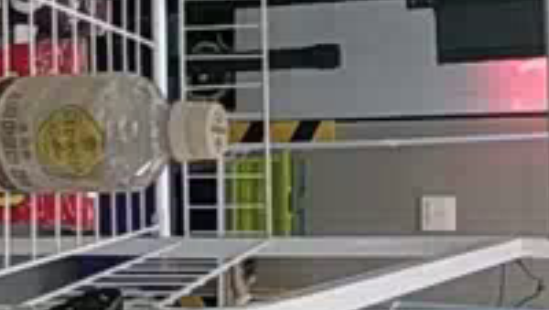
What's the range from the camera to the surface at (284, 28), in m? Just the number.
2.357
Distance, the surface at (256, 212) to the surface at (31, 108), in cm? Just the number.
162.4
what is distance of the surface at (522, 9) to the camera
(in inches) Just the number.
54.3
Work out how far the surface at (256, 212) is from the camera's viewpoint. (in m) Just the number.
1.923
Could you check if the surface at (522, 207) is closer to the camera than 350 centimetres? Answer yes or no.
Yes.
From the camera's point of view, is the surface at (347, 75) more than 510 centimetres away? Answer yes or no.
No.
